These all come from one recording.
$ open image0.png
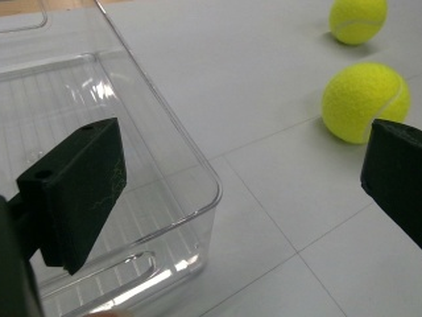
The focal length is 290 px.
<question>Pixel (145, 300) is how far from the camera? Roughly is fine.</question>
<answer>155 mm</answer>
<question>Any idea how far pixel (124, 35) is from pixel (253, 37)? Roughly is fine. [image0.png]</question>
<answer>156 mm</answer>
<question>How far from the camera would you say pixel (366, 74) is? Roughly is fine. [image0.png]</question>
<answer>208 mm</answer>
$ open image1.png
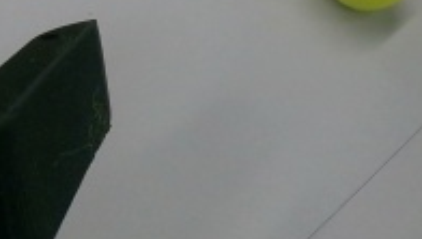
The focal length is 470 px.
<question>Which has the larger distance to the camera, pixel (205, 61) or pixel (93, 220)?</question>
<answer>pixel (205, 61)</answer>
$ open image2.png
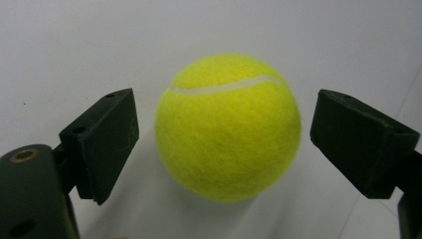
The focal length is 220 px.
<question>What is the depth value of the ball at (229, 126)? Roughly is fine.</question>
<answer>72 mm</answer>
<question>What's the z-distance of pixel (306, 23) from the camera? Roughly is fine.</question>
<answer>186 mm</answer>
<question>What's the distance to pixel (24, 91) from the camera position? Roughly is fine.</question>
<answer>121 mm</answer>
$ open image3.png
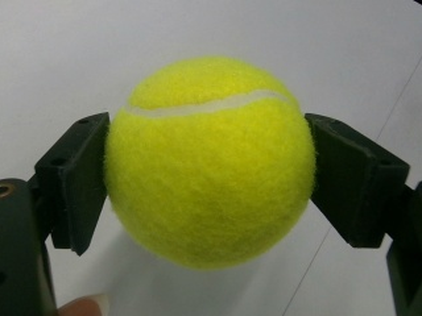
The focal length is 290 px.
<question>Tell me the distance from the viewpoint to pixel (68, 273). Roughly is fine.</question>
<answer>131 mm</answer>
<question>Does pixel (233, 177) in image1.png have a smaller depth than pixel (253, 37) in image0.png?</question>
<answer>yes</answer>
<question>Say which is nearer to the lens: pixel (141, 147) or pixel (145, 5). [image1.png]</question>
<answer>pixel (141, 147)</answer>
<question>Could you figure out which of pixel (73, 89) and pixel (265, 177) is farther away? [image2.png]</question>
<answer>pixel (73, 89)</answer>
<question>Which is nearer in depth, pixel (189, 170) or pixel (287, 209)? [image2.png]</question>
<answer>pixel (189, 170)</answer>
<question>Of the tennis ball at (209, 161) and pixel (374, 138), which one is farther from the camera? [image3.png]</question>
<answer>pixel (374, 138)</answer>
